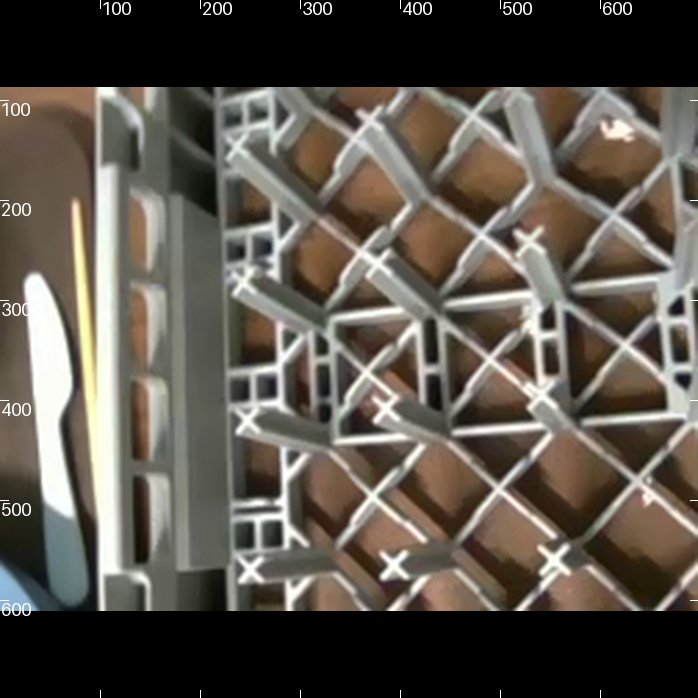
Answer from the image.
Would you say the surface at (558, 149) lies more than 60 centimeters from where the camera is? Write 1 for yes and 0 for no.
0
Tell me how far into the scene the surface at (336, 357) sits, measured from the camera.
about 40.3 centimeters
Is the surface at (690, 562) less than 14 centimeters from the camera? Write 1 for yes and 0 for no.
0
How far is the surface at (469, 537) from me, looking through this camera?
about 37.7 centimeters
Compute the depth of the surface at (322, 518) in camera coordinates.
about 40.3 centimeters
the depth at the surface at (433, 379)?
about 38.8 centimeters
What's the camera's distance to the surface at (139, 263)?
about 39.3 centimeters
